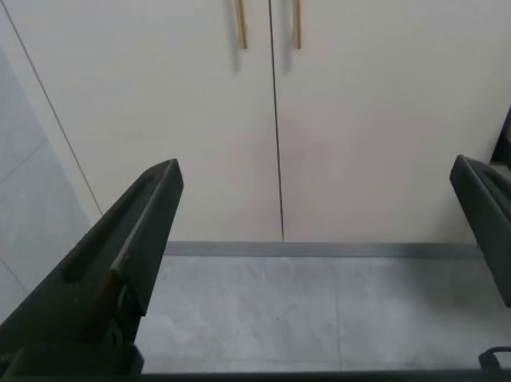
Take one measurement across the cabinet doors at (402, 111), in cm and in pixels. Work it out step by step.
Real size: about 40.3 cm
Endpoints: (277, 111), (507, 111)
Size in pixels = 507 - 277 = 230 px
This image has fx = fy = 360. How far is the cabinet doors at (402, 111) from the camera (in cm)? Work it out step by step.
Distance from the camera = focal length * real size / size in pixels = 360 * 40.3 / 230 = 63.1 cm
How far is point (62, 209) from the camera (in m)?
0.740
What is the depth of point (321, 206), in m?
0.792
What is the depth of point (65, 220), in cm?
75.3
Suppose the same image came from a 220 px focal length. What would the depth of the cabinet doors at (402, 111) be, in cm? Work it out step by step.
Distance from the camera = focal length * real size / size in pixels = 220 * 40.3 / 230 = 38.5 cm
